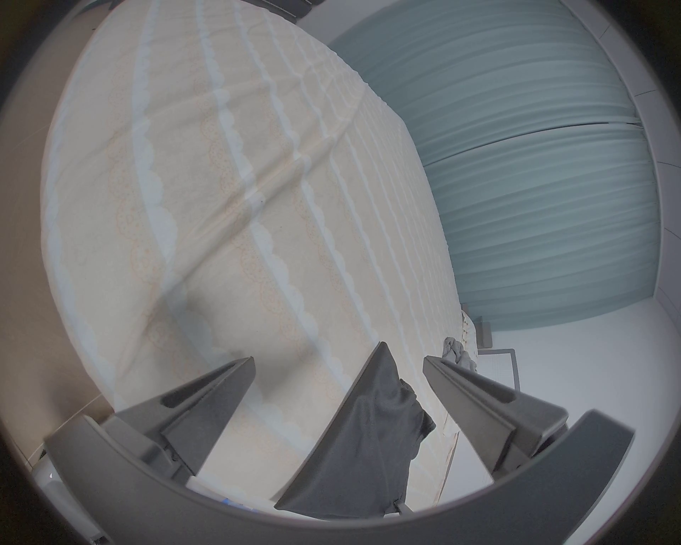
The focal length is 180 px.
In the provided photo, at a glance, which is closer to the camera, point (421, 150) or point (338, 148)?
point (338, 148)

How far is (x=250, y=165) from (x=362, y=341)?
221 millimetres

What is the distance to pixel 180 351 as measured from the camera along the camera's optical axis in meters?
0.082

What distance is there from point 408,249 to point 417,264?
6.7 centimetres

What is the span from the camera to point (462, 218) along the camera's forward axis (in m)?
1.261

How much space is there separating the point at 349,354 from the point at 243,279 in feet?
0.458

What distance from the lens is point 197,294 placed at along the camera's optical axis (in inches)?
3.78

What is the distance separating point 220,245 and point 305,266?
7.7cm

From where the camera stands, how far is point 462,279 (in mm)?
1468

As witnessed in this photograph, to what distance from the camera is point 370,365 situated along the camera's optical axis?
214 millimetres

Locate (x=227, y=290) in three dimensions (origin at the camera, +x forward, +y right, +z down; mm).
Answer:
(112, -75, 11)

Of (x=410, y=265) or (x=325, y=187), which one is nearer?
(x=325, y=187)

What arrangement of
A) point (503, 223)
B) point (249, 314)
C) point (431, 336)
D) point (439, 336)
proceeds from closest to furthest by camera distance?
point (249, 314) → point (431, 336) → point (439, 336) → point (503, 223)

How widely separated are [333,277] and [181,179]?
0.160 m

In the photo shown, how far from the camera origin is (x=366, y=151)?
0.325m

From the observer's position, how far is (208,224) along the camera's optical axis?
0.105m

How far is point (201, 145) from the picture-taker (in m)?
0.100

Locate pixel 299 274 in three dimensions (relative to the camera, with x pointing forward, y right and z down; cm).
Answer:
(16.2, -3.6, 0.1)

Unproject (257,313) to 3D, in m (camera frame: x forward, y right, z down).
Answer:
(0.126, -0.060, 0.029)

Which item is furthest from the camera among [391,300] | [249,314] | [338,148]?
[391,300]

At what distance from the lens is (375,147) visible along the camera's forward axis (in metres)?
0.375

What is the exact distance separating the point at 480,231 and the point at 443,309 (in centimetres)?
101.8

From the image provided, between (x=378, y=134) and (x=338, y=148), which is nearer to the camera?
(x=338, y=148)
